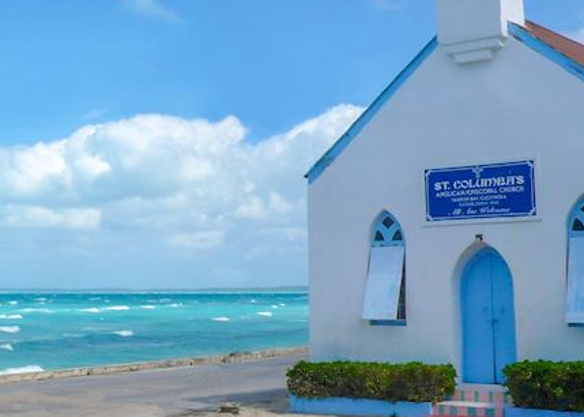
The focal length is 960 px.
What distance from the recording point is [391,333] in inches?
753

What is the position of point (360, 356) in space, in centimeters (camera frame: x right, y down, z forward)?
(135, 294, 1949)

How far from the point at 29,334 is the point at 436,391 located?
6072cm

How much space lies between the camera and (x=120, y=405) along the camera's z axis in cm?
2066

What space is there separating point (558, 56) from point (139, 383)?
14201mm

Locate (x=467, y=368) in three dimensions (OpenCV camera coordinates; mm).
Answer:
(3292, 3004, 18555)

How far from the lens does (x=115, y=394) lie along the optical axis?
2297cm

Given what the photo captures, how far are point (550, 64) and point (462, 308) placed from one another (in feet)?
15.8

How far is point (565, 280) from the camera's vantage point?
1722cm

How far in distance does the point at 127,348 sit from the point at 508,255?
44.7 meters

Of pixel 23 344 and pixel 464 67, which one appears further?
pixel 23 344

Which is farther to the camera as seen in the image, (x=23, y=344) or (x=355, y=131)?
(x=23, y=344)

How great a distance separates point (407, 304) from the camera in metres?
19.0

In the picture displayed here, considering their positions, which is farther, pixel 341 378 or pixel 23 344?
pixel 23 344

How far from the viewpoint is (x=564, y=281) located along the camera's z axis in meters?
17.2

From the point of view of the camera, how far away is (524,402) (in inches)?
655

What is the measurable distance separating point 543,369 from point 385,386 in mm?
2894

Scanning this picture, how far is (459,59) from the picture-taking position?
18.5 meters

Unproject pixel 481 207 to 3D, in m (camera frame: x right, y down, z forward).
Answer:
(3.49, -0.02, 18.13)

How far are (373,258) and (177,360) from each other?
15193mm

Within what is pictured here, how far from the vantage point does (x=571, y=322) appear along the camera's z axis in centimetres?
1688
